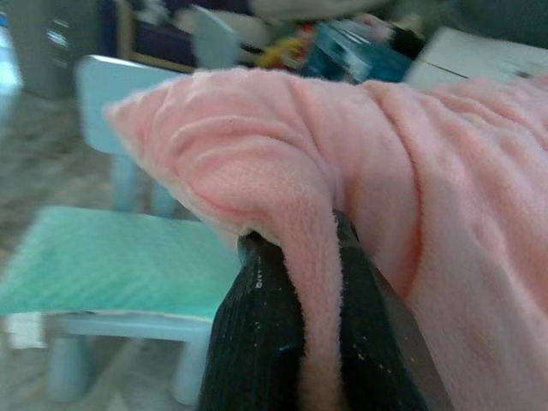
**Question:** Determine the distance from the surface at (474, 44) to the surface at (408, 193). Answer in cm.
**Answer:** 102.8

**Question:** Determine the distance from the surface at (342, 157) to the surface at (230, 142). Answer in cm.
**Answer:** 3.4

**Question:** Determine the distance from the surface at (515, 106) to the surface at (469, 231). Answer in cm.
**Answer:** 8.0

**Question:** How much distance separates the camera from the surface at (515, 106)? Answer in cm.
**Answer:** 14.1

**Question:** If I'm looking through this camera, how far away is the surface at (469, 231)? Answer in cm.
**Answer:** 9.4

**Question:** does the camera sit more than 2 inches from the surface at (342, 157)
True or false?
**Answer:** true

